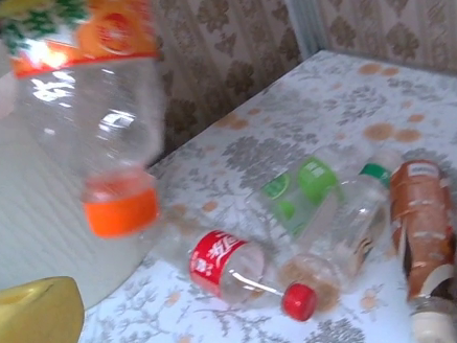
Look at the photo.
Would turning the camera to the left make the bottle at column 335, row 243 drift toward the edge of the frame?
yes
To tow the bottle at column 335, row 243 further from the centre of the photo, which side of it should the rope be tied to, left or right?
right
